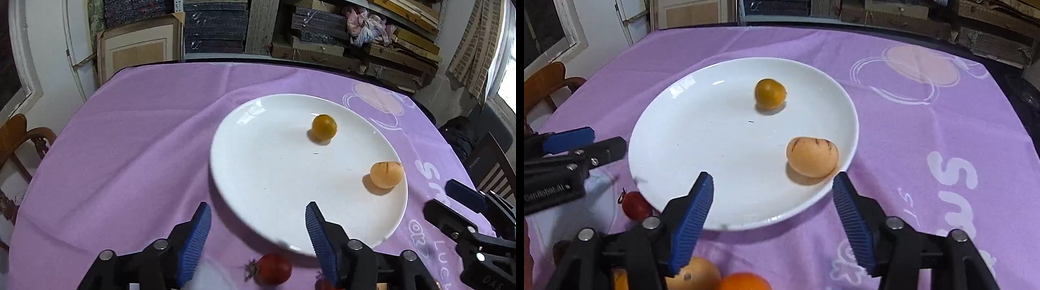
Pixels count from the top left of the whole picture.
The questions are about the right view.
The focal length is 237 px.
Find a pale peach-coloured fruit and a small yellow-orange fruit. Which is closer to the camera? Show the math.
Pale peach-coloured fruit: at (812, 156), depth ≈ 19.1 cm
Small yellow-orange fruit: at (770, 94), depth ≈ 28.2 cm
Compare the depths: 19.1 < 28.2
Answer: pale peach-coloured fruit
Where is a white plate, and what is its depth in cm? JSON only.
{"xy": [684, 141], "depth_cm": 27.0}
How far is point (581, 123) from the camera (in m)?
0.338
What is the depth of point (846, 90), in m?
0.319
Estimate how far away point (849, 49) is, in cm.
42.7
